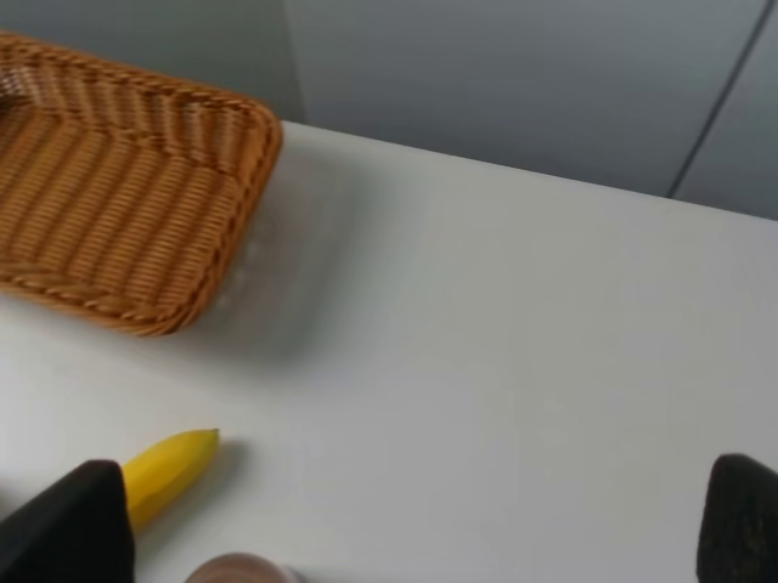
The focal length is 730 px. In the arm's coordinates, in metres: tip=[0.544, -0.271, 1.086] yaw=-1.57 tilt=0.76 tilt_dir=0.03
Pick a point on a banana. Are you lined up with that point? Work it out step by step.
Banana: pixel (158, 476)
Spot straight below the gripper: (414, 553)
Error right in the picture ≈ -0.159 m
Error up in the picture ≈ 0.046 m
Picture right, in the arm's axes = (cos(yaw), sin(yaw)) = (cos(-1.57), sin(-1.57)) = (0.001, -1.000)
Picture up, in the arm's axes = (-sin(yaw), cos(yaw)) = (1.000, 0.001)
Move = error right * picture right + error up * picture up = -0.159 * (0.001, -1.000) + 0.046 * (1.000, 0.001) = (0.046, 0.159) m
Target = tip + move = (0.544, -0.271) + (0.046, 0.159) = (0.590, -0.112) m
Length of the move = sqrt(0.046^2 + 0.159^2) = 0.166 m
Lined up (within 0.02 m)? 0.166 >= 0.02, so no
